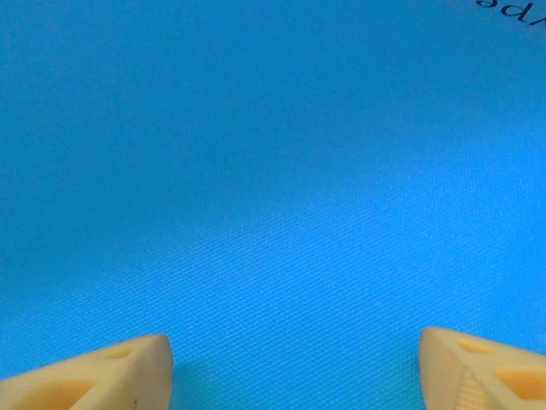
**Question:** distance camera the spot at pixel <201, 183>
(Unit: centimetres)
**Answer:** approx. 12.1 cm

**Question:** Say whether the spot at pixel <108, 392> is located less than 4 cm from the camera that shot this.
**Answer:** nope

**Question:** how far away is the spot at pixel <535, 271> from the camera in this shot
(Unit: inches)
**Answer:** approx. 4.1 in

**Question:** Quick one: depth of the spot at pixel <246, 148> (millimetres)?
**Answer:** approx. 125 mm

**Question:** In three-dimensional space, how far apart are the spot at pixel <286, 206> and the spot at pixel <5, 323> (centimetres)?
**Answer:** approx. 8.6 cm

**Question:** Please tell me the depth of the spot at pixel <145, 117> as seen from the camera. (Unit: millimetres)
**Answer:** approx. 133 mm

